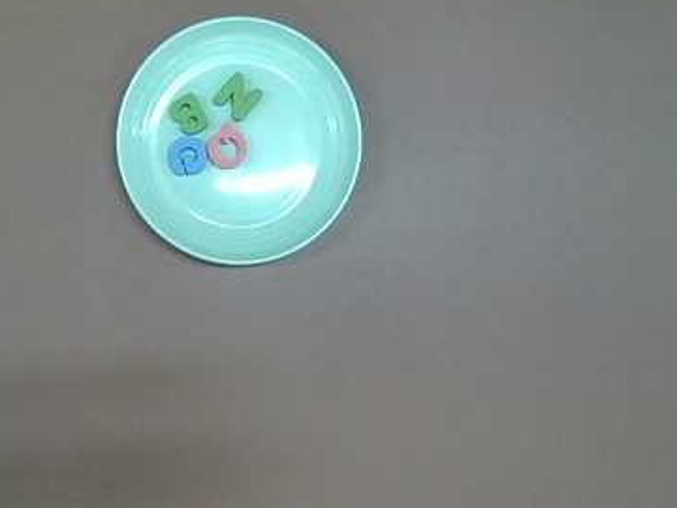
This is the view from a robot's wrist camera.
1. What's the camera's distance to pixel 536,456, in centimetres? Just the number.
64.0
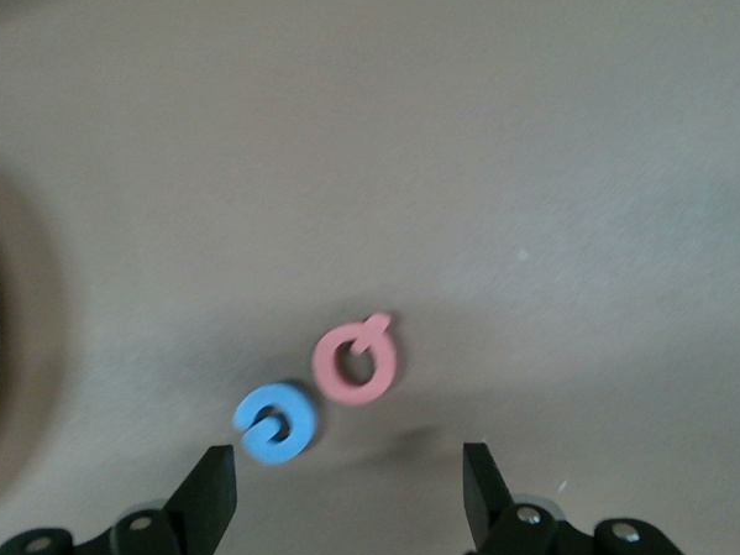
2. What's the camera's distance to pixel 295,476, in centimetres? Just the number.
20.0
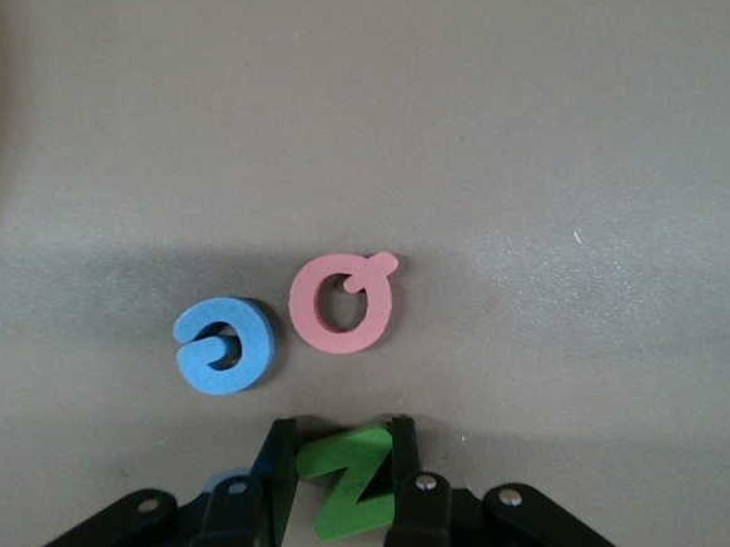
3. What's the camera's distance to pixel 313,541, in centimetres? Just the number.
16.1
